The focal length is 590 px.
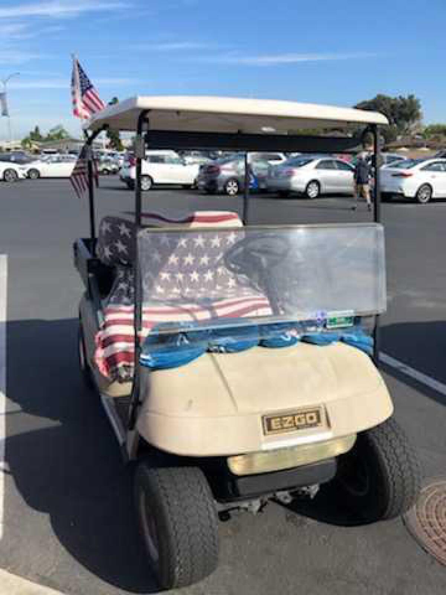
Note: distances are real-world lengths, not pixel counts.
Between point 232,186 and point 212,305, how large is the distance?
8.80 meters

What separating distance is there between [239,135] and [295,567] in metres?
1.98

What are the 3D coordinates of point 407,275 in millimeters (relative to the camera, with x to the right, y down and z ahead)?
(2553, -310, 8188)

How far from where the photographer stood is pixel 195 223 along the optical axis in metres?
3.62

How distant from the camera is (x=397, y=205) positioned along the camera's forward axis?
1717 cm

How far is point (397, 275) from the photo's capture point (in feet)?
26.8

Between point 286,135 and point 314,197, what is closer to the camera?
point 286,135

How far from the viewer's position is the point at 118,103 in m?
2.69

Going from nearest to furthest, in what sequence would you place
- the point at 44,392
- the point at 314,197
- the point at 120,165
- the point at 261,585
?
the point at 261,585 → the point at 44,392 → the point at 314,197 → the point at 120,165

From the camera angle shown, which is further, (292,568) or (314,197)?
(314,197)

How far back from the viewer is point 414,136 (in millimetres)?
70438

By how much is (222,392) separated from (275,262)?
81 centimetres

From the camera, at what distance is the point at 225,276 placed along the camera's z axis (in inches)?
120

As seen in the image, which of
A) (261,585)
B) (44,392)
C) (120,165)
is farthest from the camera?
(120,165)

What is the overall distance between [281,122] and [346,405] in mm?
1457

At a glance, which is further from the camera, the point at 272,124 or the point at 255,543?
the point at 272,124

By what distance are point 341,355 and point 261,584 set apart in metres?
1.02

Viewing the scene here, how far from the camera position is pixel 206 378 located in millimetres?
2404

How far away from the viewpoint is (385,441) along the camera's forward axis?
2.66 m

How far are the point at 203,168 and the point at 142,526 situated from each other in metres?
17.2

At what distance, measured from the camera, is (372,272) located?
2.94 metres

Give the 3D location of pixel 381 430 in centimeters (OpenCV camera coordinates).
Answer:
(72, 61, 270)

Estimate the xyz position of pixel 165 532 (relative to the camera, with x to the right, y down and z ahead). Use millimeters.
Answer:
(-217, 892, 2254)
